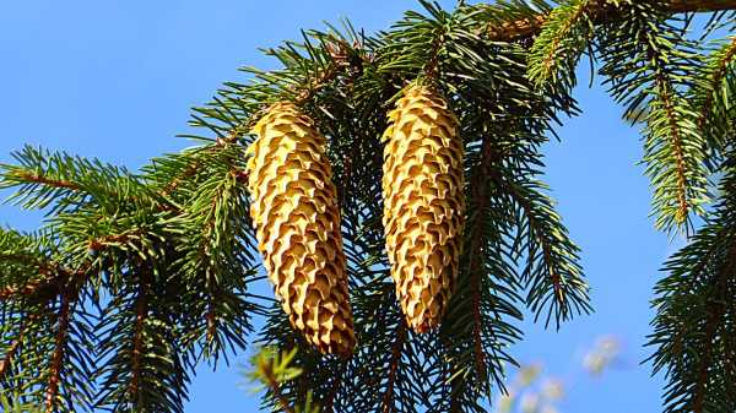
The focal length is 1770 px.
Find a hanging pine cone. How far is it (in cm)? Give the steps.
Position in the image: (299, 227)
Opposite edges: (275, 104), (329, 352)
Apparent size = sqrt((329 - 275)**2 + (352 - 104)**2) = 254 px
Actual size ~ 12.0 cm
Distance = focal length * actual size / apparent size = 1770 * 12.0 / 254 = 83.6 cm
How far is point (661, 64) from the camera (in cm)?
91.9
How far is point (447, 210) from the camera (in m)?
0.843
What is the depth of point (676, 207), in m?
0.913
